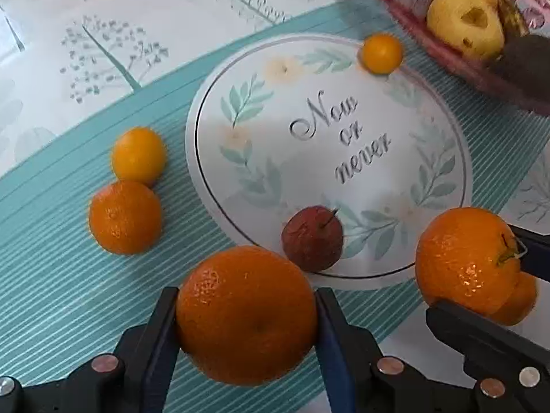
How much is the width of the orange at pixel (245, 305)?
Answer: Approximately 4 centimetres.
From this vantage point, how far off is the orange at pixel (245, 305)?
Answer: Maybe 10 centimetres.
